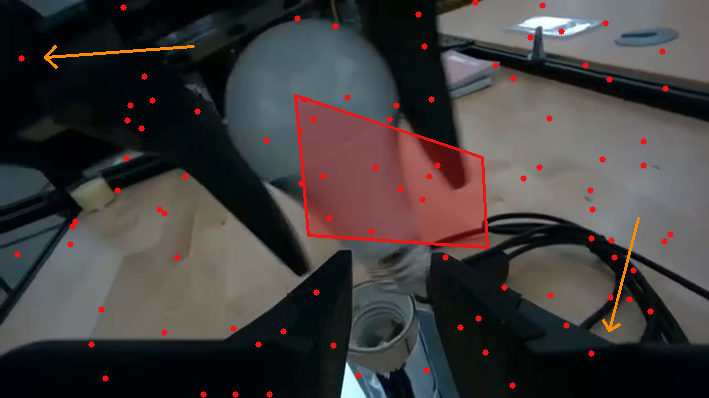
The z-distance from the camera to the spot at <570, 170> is 13.1 inches.
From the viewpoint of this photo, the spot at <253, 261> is 13.8 inches away.
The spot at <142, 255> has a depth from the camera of 16.3 inches.
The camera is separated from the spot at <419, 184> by 14.9 inches.
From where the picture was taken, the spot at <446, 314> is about 3.6 inches away.
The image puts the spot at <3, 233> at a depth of 22.5 inches.
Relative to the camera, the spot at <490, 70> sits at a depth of 20.9 inches.
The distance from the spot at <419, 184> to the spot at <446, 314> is 11.6 inches.
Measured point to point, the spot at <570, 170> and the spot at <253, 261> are 12.3 inches apart.
